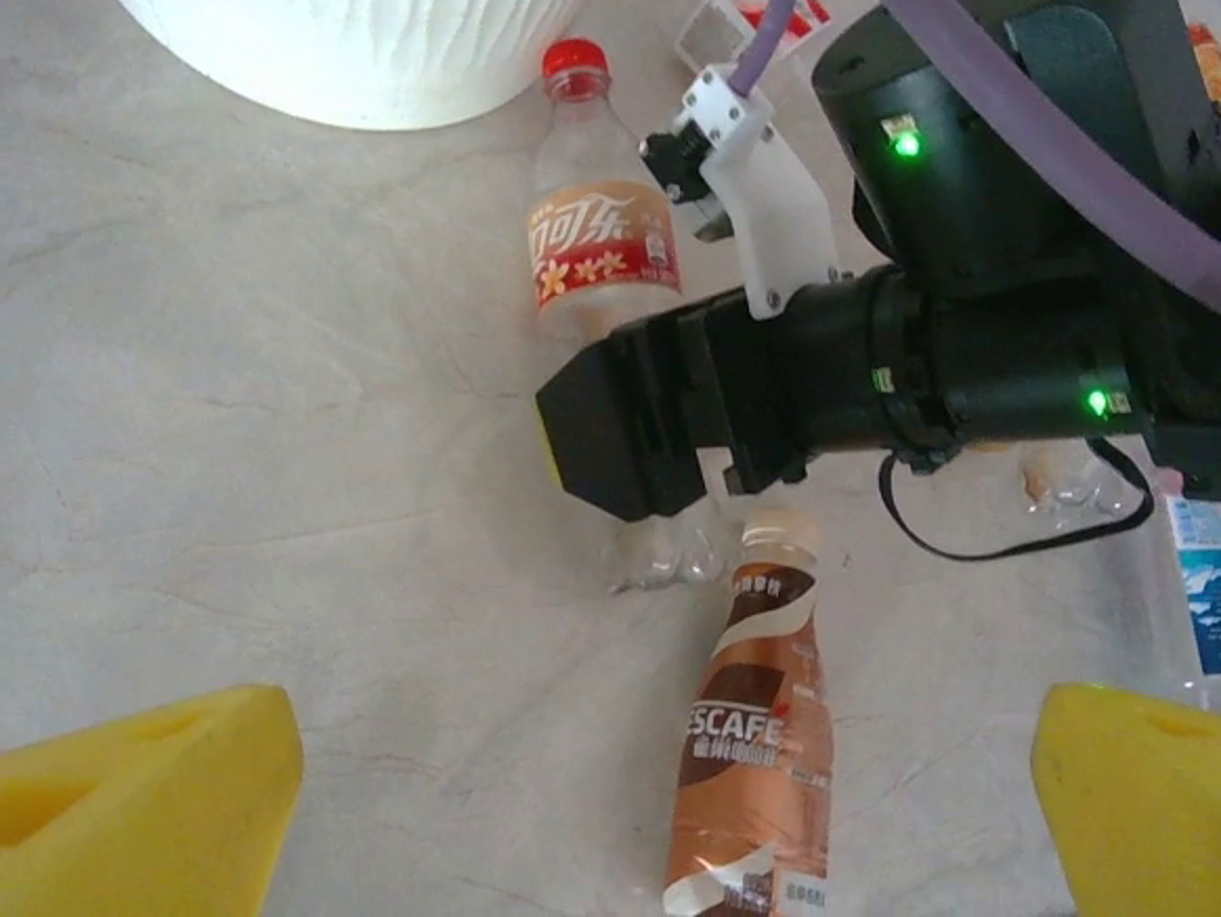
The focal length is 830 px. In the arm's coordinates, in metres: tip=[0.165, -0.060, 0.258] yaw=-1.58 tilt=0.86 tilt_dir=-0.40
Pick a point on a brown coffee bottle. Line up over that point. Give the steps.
Brown coffee bottle: at (760, 752)
Spot straight below the gripper: (396, 700)
Offset right in the image ≈ 0.124 m
Offset up in the image ≈ -0.019 m
Image right, in the arm's axes = (cos(yaw), sin(yaw)) = (cos(-1.58), sin(-1.58)) = (-0.009, -1.000)
Image up, in the arm's axes = (-sin(yaw), cos(yaw)) = (1.000, -0.009)
Move = offset right × image right + offset up × image up = 0.124 × (-0.009, -1.000) + (-0.019) × (1.000, -0.009) = (-0.020, -0.124) m
Goal = tip + move = (0.165, -0.060) + (-0.020, -0.124) = (0.145, -0.184) m
Length of the move = √((-0.020)² + (-0.124)²) = 0.126 m
Lined up before the move (within 0.02 m)? 0.126 ≥ 0.02, so no
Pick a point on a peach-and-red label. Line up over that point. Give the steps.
Peach-and-red label: at (598, 248)
Spot straight below the gripper: (396, 700)
Offset right in the image ≈ 0.054 m
Offset up in the image ≈ 0.168 m
Image right, in the arm's axes = (cos(yaw), sin(yaw)) = (cos(-1.58), sin(-1.58)) = (-0.009, -1.000)
Image up, in the arm's axes = (-sin(yaw), cos(yaw)) = (1.000, -0.009)
Move = offset right × image right + offset up × image up = 0.054 × (-0.009, -1.000) + 0.168 × (1.000, -0.009) = (0.168, -0.056) m
Goal = tip + move = (0.165, -0.060) + (0.168, -0.056) = (0.333, -0.116) m
Length of the move = √(0.168² + (-0.056)²) = 0.177 m
Lined up before the move (within 0.02 m)? 0.177 ≥ 0.02, so no
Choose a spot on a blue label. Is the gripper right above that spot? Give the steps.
Blue label: at (1215, 590)
Spot straight below the gripper: (396, 700)
Offset right in the image ≈ 0.392 m
Offset up in the image ≈ 0.049 m
Image right, in the arm's axes = (cos(yaw), sin(yaw)) = (cos(-1.58), sin(-1.58)) = (-0.009, -1.000)
Image up, in the arm's axes = (-sin(yaw), cos(yaw)) = (1.000, -0.009)
Move = offset right × image right + offset up × image up = 0.392 × (-0.009, -1.000) + 0.049 × (1.000, -0.009) = (0.045, -0.392) m
Goal = tip + move = (0.165, -0.060) + (0.045, -0.392) = (0.210, -0.452) m
Length of the move = √(0.045² + (-0.392)²) = 0.395 m
Lined up (within 0.02 m)? 0.395 ≥ 0.02, so no
